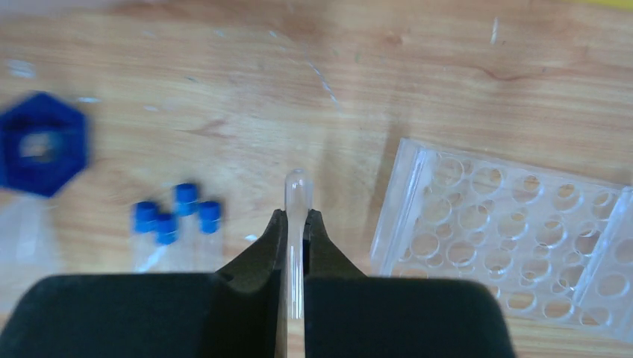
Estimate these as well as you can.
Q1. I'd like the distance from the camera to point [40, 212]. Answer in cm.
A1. I'd say 20.8 cm.

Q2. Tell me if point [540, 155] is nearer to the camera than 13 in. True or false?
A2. True

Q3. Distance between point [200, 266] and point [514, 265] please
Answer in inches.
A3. 7.7 in or so.

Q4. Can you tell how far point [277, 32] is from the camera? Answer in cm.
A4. Close to 17.1 cm.

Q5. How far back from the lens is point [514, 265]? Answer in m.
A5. It's roughly 0.193 m from the lens.

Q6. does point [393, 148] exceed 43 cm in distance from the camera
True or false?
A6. False

